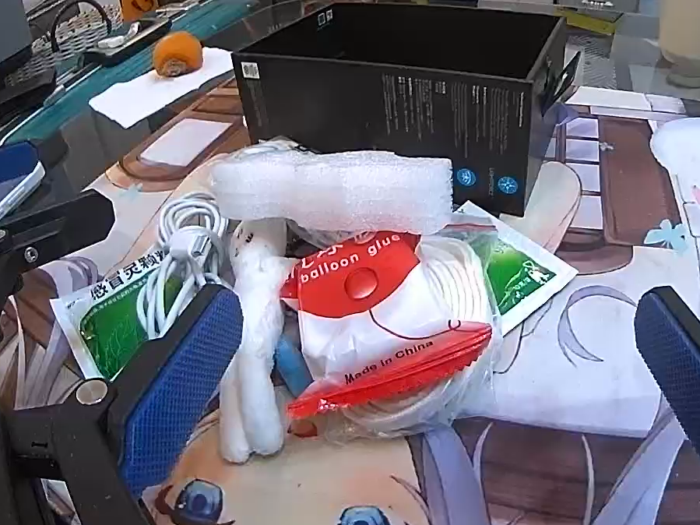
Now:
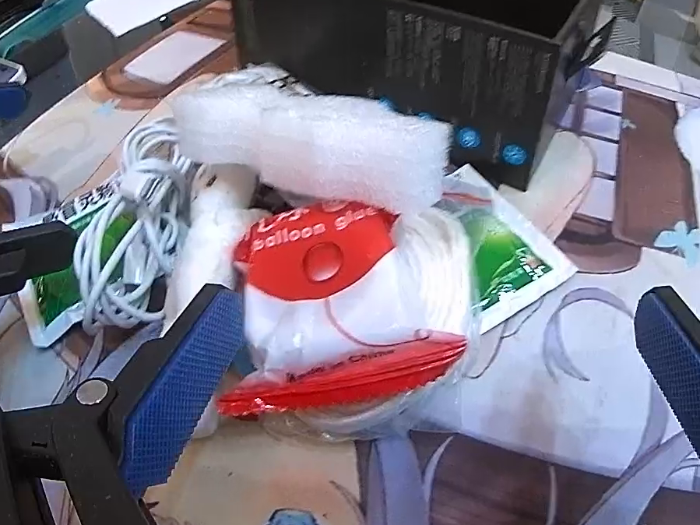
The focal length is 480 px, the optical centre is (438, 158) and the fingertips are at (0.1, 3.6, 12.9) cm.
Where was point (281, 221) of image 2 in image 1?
[321, 257]
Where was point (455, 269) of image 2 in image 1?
[472, 282]
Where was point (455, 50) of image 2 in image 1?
[444, 102]
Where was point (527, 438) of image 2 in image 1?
[558, 416]
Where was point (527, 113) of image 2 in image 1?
[513, 145]
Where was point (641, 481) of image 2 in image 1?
[666, 438]
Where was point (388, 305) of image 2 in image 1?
[423, 306]
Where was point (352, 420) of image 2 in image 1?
[404, 413]
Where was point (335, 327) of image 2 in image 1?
[380, 328]
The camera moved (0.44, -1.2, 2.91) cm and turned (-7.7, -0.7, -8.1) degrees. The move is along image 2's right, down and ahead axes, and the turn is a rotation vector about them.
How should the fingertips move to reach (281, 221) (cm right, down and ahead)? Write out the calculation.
Same point in image 1: (321, 257)
Lens distortion: small
With the camera's turn undone = (321, 257) rotated by (7.7, 0.7, 8.1) degrees = (321, 175)
Shift in y = 175 - 221 = -46 px
Pixels from centre = 175 - 158 = 17 px
Depth = (focal length × move down - pixels from centre × move ahead) / shift = (480 × (-1.2) - 17 × 2.91) / (-46) = (-576 - 49.47) / (-46) = -625.47 / (-46) = 13.6 cm
Right of the camera ≈ -4.7 cm
Down from the camera ≈ 1.9 cm
Offset = (right, down, depth) - fingertips = (-4.7, 1.9, 13.6) - (0.1, 3.6, 12.9) = (-4.8, -1.7, 0.7) cm
Would closing now pinch that exact spot? maybe
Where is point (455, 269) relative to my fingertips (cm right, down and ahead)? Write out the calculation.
Same point in image 1: (472, 282)
Lens distortion: small
With the camera's turn undone = (472, 282) rotated by (7.7, 0.7, 8.1) degrees = (464, 219)
Shift in y = 219 - 269 = -50 px
Pixels from centre = 219 - 158 = 61 px
Depth = (focal length × move down - pixels from centre × move ahead) / shift = (480 × (-1.2) - 61 × 2.91) / (-50) = (-576 - 177.51) / (-50) = -753.51 / (-50) = 15.1 cm
Right of the camera = (x - centre x) × depth / focal length = (455 - 438) × 15.1 / 480 = 0.5 cm
Down from the camera = (y - centre y) × depth / focal length = (269 - 158) × 15.1 / 480 = 3.5 cm
Offset = (right, down, depth) - fingertips = (0.5, 3.5, 15.1) - (0.1, 3.6, 12.9) = (0.4, -0.1, 2.2) cm
Would closing now pinch that exact spot? no
